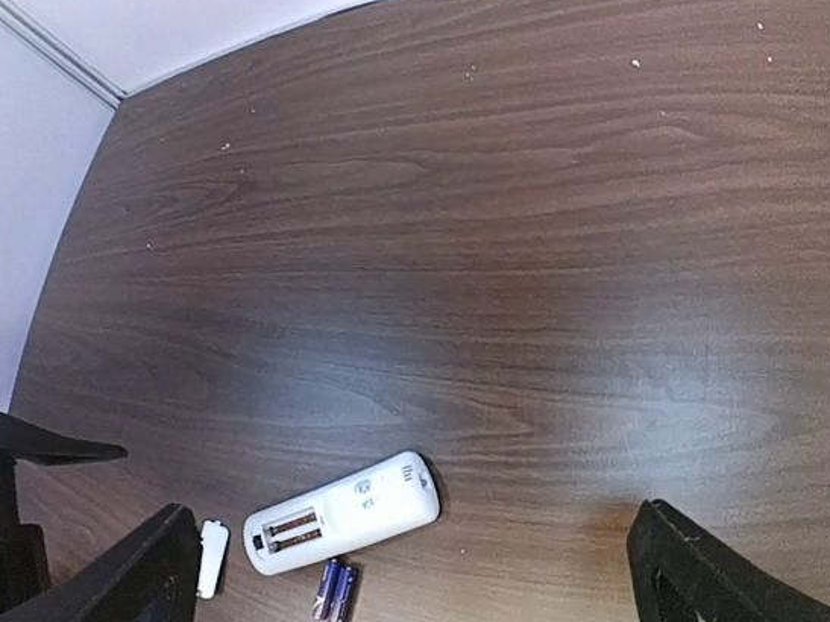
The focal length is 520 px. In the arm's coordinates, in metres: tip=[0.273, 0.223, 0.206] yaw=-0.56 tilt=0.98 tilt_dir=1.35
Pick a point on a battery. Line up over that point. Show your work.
Battery: at (331, 572)
Spot straight below the gripper: (575, 517)
Error right in the picture: about -0.151 m
Error up in the picture: about -0.032 m
Picture right, in the arm's axes = (cos(yaw), sin(yaw)) = (cos(-0.56), sin(-0.56)) = (0.847, -0.531)
Picture up, in the arm's axes = (-sin(yaw), cos(yaw)) = (0.531, 0.847)
Move = error right * picture right + error up * picture up = -0.151 * (0.847, -0.531) + (-0.032) * (0.531, 0.847) = (-0.145, 0.053) m
New position = tip + move = (0.273, 0.223) + (-0.145, 0.053) = (0.128, 0.276) m
Distance to move = sqrt((-0.145)^2 + 0.053^2) = 0.154 m
Lined up before moving (within 0.02 m)? 0.154 >= 0.02, so no
